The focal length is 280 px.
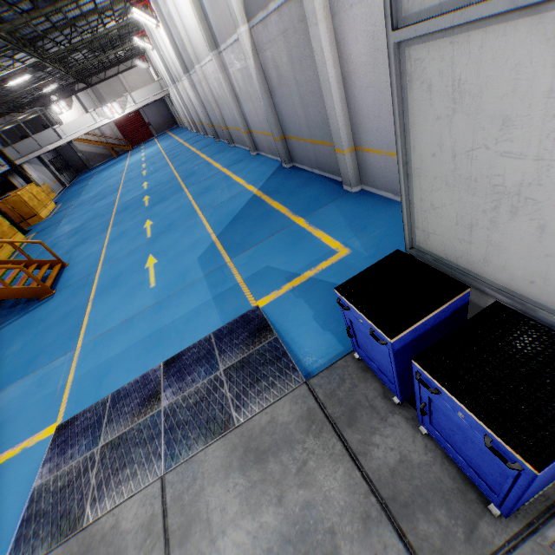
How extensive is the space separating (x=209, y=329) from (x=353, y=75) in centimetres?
556

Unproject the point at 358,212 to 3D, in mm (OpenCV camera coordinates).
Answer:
(1848, -1472, 6324)

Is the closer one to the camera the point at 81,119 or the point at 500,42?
the point at 500,42

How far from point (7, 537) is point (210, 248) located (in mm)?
6038

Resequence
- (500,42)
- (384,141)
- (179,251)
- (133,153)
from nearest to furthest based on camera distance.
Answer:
(500,42)
(384,141)
(179,251)
(133,153)

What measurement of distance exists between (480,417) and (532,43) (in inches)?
76.7

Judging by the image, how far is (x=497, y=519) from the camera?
6.89ft

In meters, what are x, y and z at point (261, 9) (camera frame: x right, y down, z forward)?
(-0.40, -6.63, 6.88)

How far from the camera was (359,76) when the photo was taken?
17.1ft

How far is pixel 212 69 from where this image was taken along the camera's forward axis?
42.2 feet

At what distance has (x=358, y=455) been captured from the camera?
8.90ft

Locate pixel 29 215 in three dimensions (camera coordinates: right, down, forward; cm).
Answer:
(-1864, -467, 2089)

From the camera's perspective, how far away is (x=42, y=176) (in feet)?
98.1

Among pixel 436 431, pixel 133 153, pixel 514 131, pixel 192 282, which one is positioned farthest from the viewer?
pixel 133 153

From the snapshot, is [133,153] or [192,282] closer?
[192,282]

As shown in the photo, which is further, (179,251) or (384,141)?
(179,251)

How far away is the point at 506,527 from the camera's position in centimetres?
206

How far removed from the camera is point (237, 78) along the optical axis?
10.7 m

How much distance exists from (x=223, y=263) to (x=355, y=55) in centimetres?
492

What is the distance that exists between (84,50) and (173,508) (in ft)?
118

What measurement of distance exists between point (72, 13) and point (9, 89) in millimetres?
15525

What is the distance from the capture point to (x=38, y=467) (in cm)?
422

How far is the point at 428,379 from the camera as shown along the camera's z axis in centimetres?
190
